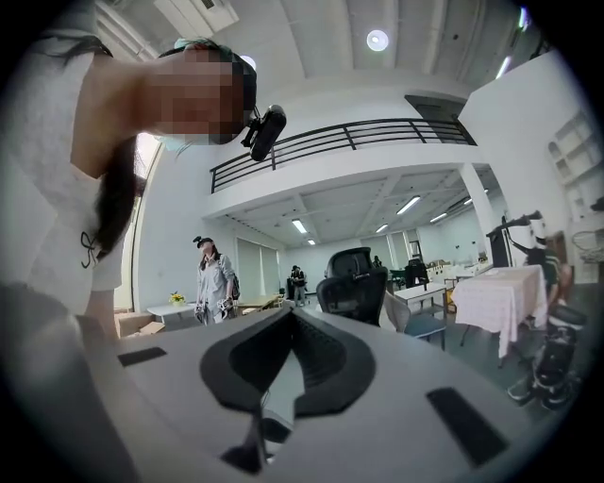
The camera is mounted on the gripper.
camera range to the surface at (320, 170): 1.94 meters
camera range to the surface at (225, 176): 2.67 meters
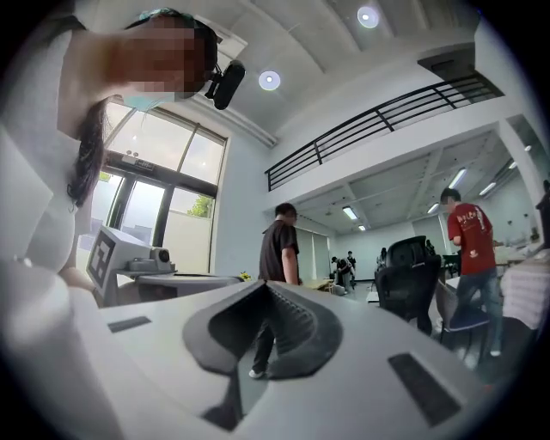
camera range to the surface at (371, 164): 1.51 meters
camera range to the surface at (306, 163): 2.62 meters
